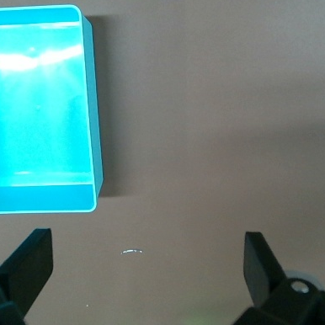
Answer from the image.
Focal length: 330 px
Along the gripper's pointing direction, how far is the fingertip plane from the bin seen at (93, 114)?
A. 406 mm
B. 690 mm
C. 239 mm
A.
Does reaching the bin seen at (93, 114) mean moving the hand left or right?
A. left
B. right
A.
